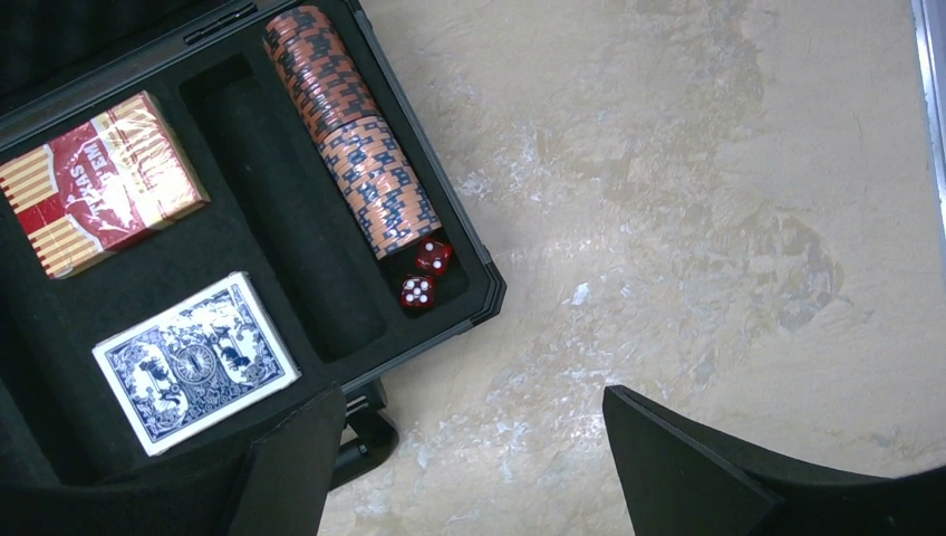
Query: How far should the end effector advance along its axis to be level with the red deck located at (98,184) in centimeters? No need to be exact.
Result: 14
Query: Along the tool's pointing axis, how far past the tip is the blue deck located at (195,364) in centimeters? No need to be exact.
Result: 7
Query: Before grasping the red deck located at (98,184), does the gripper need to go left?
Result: yes
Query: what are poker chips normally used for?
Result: They stand in for money when betting in games like poker.
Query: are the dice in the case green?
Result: No, the dice are red with white dots.
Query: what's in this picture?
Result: An open black case holding playing cards, a row of wrapped poker chips and a couple of dice sits on a mottled beige surface, with dark gripper fingers at the bottom edge.
